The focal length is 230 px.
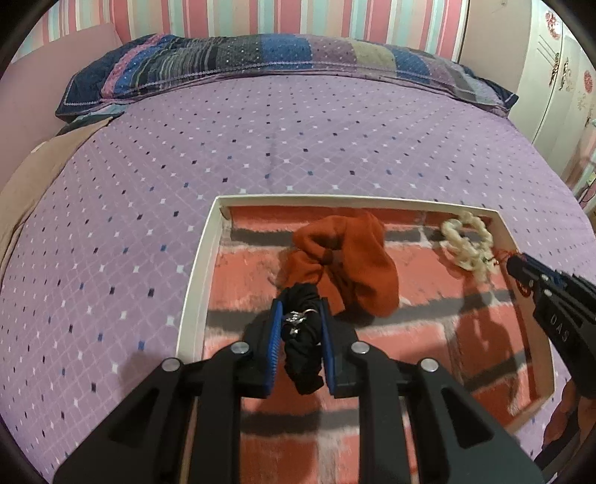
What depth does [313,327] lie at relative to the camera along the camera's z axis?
10.3 cm

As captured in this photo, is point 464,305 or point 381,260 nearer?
point 381,260

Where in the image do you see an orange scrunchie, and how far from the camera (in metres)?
[350,261], 0.140 metres

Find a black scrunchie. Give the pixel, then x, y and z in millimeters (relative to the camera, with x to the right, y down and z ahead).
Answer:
(304, 357), at (3, 53, 98)

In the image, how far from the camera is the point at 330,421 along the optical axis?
122 mm

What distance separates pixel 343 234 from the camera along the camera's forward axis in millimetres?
151

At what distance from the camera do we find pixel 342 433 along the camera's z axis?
11.6 cm

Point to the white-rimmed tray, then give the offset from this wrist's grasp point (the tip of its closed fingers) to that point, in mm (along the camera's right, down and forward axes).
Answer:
[194,276], offset (-75, -12, 22)

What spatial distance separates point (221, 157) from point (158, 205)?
11.3 centimetres

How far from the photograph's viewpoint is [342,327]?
9.0 centimetres

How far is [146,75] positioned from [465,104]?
1307 mm

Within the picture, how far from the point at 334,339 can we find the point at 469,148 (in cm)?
53.5

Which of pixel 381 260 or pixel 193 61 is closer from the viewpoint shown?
pixel 381 260

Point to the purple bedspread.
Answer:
(149, 168)

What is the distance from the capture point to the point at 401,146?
1.082 ft

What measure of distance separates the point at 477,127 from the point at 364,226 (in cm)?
73.1

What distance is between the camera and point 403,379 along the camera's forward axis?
5.9 centimetres

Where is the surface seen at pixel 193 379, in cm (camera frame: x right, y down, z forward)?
(-3.5, 4.5, 6.1)

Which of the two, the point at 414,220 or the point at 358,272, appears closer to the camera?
the point at 358,272

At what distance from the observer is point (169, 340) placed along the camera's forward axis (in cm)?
15.2

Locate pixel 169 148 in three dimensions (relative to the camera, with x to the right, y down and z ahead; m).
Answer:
(-0.218, -0.162, 0.320)
